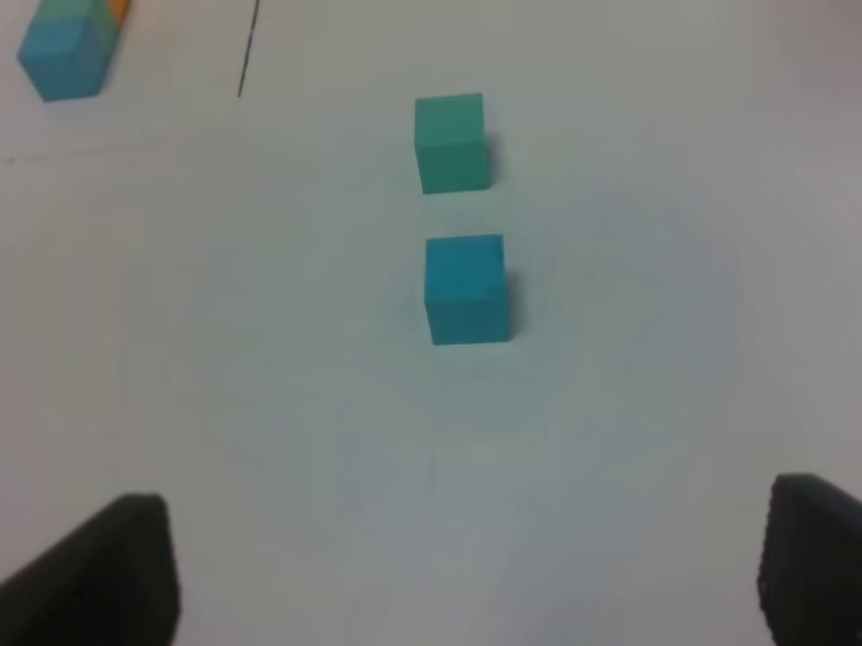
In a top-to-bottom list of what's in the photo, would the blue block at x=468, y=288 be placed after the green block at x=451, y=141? yes
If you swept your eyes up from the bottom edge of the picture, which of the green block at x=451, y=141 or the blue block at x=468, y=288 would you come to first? the blue block
